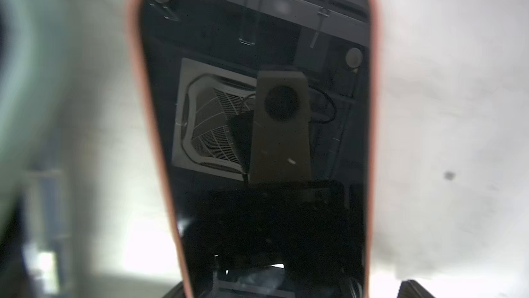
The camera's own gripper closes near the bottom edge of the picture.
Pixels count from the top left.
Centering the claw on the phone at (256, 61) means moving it 1.3 centimetres left and 8.7 centimetres up.
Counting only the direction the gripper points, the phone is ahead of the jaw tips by 1.6 centimetres.
